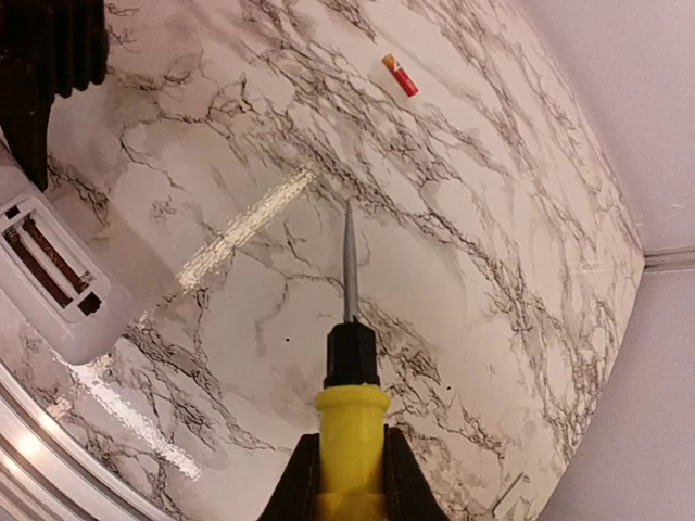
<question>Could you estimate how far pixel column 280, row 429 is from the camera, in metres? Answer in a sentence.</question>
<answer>The depth of pixel column 280, row 429 is 0.236 m.</answer>
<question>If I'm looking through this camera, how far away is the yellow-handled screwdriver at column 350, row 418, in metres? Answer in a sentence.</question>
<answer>The yellow-handled screwdriver at column 350, row 418 has a depth from the camera of 0.078 m.</answer>
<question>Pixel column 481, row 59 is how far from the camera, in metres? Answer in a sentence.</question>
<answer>The depth of pixel column 481, row 59 is 0.371 m.</answer>
